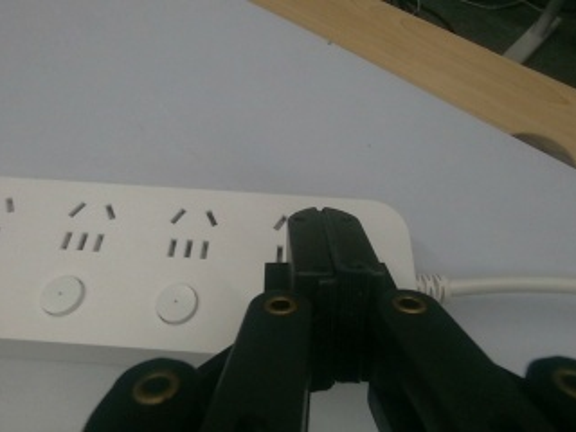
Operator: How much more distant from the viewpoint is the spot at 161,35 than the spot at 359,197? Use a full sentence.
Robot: The extra depth of the spot at 161,35 over the spot at 359,197 is 62 mm.
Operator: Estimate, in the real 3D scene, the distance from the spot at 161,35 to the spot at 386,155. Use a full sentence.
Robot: The vector from the spot at 161,35 to the spot at 386,155 has a length of 177 mm.
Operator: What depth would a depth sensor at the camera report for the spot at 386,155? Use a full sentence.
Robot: Seen from the camera, the spot at 386,155 lies at a depth of 222 mm.
